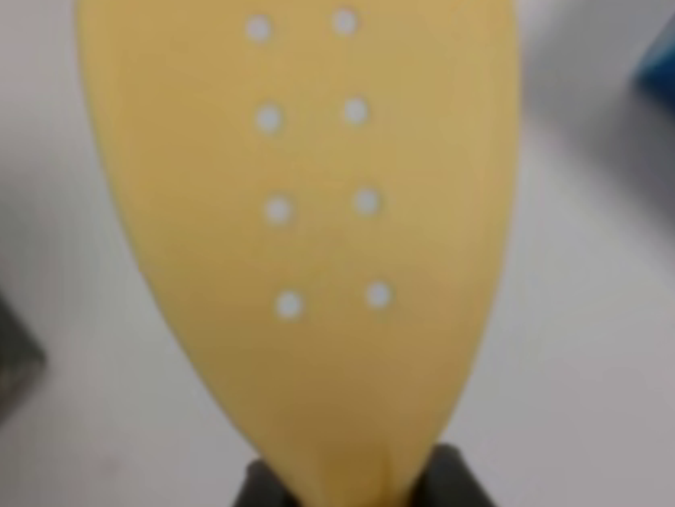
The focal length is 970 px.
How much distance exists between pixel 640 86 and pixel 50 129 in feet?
0.474

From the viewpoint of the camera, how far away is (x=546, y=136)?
0.240m

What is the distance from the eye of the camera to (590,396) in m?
0.242

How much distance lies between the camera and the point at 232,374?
0.100 meters

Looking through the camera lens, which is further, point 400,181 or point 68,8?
point 68,8

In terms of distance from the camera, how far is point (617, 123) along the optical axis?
238 mm

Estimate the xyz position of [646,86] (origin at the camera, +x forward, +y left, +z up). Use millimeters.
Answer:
(232, -74, 40)

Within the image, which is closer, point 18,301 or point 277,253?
point 277,253

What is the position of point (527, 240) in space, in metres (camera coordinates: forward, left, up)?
(0.241, -0.047, 0.003)

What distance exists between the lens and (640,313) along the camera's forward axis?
0.240 meters

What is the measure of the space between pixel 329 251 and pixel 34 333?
0.166 metres

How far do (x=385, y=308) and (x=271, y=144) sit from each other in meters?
0.020

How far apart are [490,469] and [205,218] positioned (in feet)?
0.537

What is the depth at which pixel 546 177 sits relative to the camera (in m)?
0.240

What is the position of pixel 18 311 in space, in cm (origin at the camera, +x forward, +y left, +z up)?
(24.6, 7.9, -1.4)

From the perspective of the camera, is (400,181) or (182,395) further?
(182,395)

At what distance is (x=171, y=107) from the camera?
99 mm

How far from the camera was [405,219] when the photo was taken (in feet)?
0.329

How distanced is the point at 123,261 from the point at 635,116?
0.131m

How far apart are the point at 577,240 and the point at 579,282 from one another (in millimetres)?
10

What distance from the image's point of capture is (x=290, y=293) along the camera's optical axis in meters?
0.099
